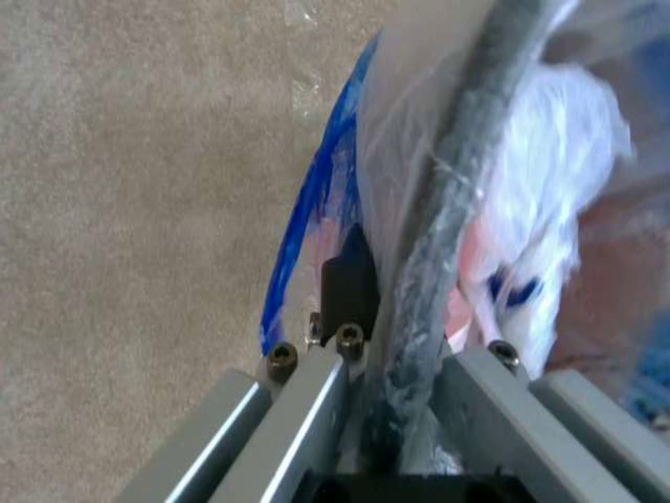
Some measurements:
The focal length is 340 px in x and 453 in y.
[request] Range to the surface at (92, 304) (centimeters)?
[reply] roughly 37.6 centimeters
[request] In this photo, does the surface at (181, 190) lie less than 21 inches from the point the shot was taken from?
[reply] yep
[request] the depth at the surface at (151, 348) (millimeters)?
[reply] roughly 397 millimeters
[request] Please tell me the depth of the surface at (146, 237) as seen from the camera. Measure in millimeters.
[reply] roughly 393 millimeters
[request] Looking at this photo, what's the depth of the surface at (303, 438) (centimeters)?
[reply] roughly 7.5 centimeters
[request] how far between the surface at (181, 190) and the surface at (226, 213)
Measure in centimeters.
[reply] roughly 5.5 centimeters
